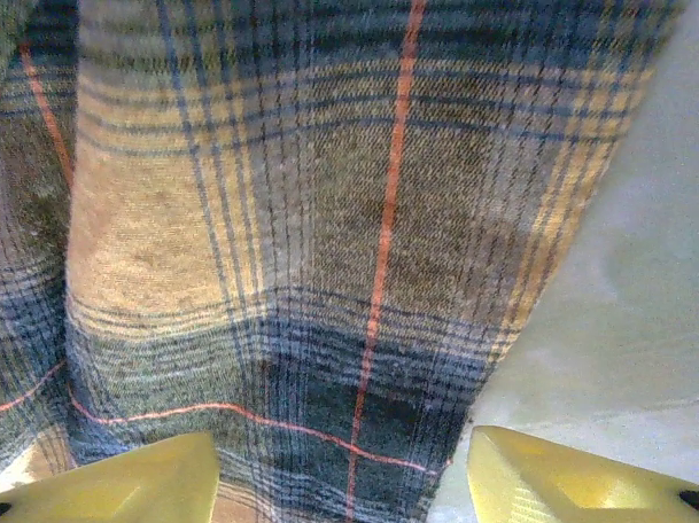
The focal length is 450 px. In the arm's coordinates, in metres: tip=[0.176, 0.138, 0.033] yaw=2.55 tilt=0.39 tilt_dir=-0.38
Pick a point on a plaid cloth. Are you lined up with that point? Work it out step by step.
Plaid cloth: at (271, 224)
Going straight down, the gripper lands at: (372, 388)
Gap right in the picture ≈ -0.018 m
Gap up in the picture ≈ 0.043 m
Picture right, in the arm's axes = (cos(yaw), sin(yaw)) = (cos(2.55), sin(2.55)) = (-0.830, 0.558)
Picture up, in the arm's axes = (-sin(yaw), cos(yaw)) = (-0.558, -0.830)
Move = gap right × picture right + gap up × picture up = -0.018 × (-0.830, 0.558) + 0.043 × (-0.558, -0.830) = (-0.009, -0.046) m
Goal = tip + move = (0.176, 0.138) + (-0.009, -0.046) = (0.167, 0.092) m
Length of the move = √((-0.009)² + (-0.046)²) = 0.047 m
Lined up (within 0.02 m)? 0.047 ≥ 0.02, so no
